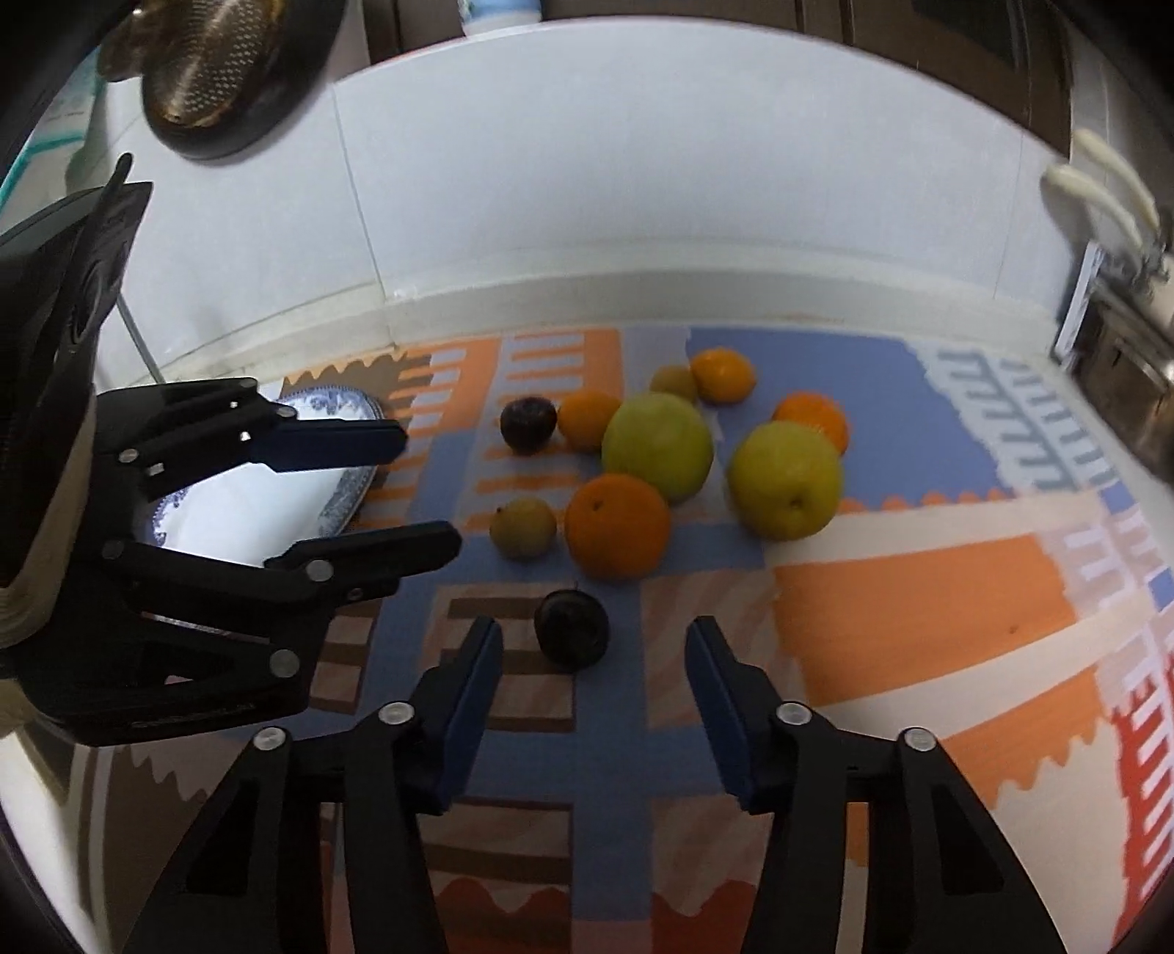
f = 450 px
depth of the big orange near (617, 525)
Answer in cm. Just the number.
16

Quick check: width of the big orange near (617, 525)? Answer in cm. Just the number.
4

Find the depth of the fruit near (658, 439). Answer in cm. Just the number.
18

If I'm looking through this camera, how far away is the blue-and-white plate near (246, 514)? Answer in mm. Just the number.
224

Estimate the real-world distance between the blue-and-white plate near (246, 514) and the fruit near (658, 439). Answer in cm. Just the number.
25

